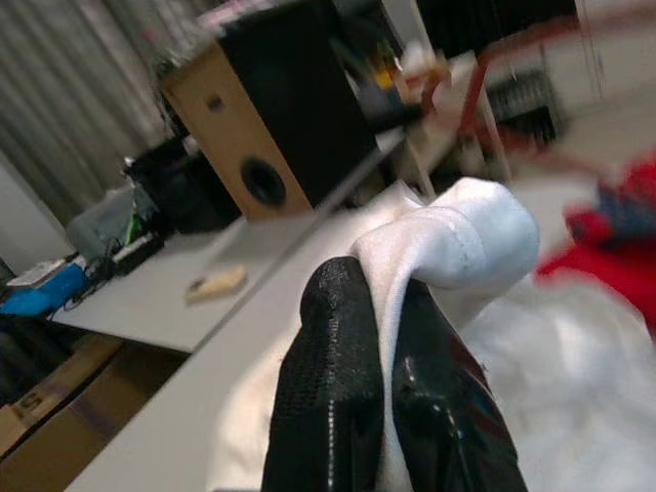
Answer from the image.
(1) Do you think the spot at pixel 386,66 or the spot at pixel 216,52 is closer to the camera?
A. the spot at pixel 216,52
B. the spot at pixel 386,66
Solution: A
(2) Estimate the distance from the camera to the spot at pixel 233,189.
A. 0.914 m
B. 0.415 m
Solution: A
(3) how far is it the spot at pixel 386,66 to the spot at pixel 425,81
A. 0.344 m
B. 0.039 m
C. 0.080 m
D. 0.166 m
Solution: D
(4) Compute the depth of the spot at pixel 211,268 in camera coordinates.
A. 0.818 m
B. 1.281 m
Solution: A
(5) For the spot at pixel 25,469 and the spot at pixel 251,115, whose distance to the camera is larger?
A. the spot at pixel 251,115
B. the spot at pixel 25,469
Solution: B
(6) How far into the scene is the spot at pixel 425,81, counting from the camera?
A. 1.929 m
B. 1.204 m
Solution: B
